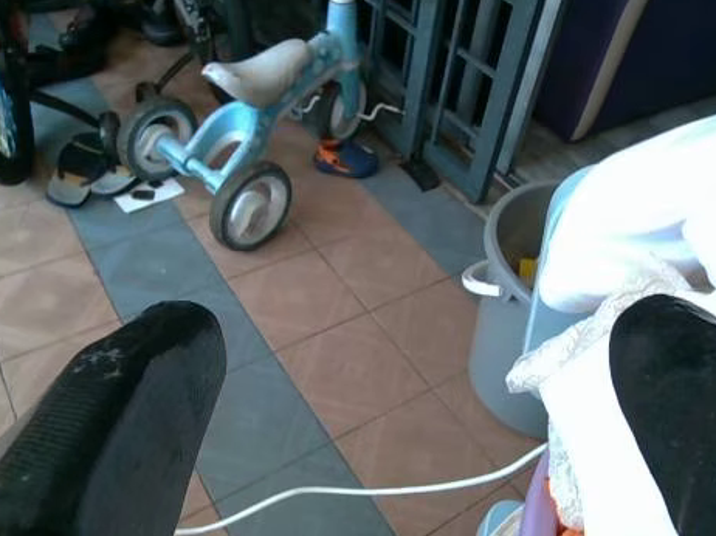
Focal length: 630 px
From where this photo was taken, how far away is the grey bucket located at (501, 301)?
33.0 in from the camera.
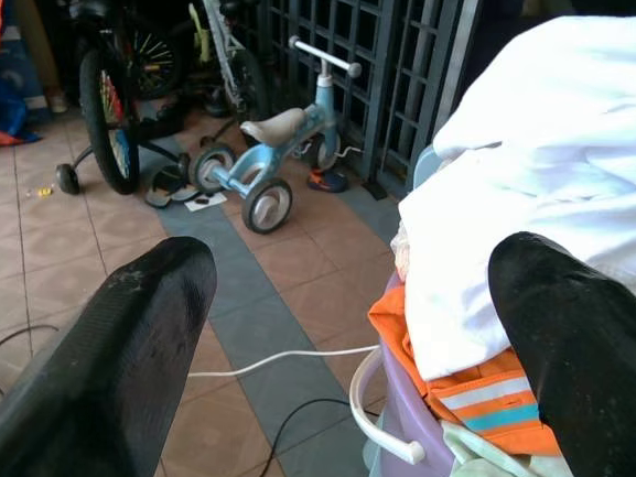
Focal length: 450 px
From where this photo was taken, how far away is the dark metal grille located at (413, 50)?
50.0 in from the camera.
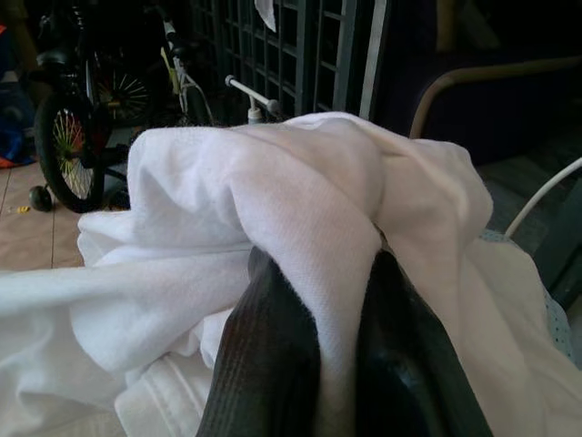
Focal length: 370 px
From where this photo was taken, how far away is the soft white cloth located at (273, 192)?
2.7 in from the camera.
